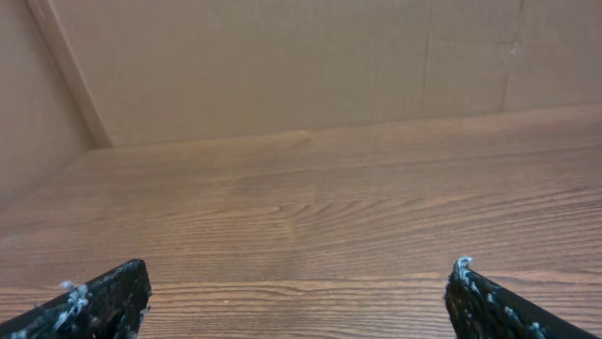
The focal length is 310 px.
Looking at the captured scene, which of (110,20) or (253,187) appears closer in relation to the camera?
(253,187)

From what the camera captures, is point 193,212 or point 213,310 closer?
point 213,310

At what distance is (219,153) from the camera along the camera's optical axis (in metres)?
0.580

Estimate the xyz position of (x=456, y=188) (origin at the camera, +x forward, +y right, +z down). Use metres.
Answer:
(0.392, 0.199, 0.024)

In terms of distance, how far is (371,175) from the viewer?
44.5cm

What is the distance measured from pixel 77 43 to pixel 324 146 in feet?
1.699

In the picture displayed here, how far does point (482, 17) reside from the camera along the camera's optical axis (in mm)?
508

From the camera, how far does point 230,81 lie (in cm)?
59.4

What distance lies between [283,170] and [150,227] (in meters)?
0.208

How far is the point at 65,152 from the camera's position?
25.56 inches

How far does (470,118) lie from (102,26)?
0.712m

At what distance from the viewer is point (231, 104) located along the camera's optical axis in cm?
61.8

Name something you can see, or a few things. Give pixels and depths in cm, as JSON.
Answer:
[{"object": "brown cardboard wall", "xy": [283, 66], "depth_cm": 57.3}]

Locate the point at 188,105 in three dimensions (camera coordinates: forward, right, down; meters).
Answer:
(0.627, -0.233, -0.131)

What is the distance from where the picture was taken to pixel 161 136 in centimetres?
66.4

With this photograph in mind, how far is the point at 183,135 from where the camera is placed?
0.660 metres

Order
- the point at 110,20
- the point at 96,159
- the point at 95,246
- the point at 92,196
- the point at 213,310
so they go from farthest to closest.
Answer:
1. the point at 96,159
2. the point at 110,20
3. the point at 92,196
4. the point at 95,246
5. the point at 213,310

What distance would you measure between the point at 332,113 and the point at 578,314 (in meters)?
0.463
